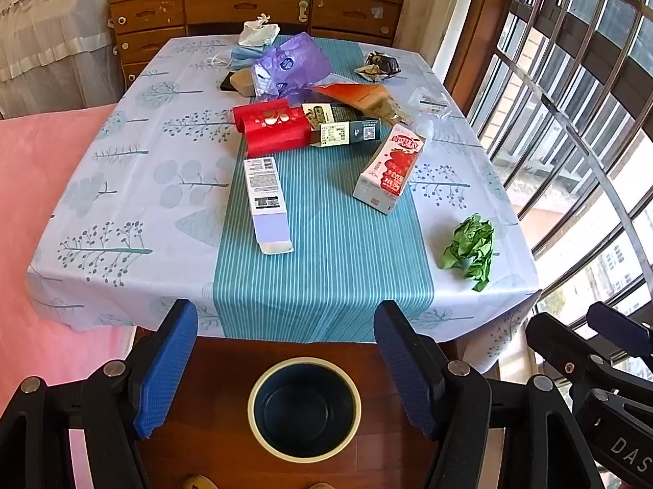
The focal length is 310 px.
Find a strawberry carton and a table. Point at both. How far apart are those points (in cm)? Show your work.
Strawberry carton: pixel (391, 177), depth ~ 34.2 cm
Table: pixel (128, 205), depth ~ 35.1 cm
Difference in the image plane ~ 31.5 cm
Depth difference = 35.1 - 34.2 = 0.9 cm
Total distance = sqrt(difference in the image plane**2 + depth difference**2) = sqrt(31.5**2 + 0.9**2) = 31.5 cm
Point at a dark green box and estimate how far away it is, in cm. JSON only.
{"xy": [345, 128], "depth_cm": 38.4}
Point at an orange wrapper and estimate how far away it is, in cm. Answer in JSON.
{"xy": [361, 95], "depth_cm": 44.5}
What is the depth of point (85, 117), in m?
0.681
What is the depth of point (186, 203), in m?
0.357
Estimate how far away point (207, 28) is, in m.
1.047
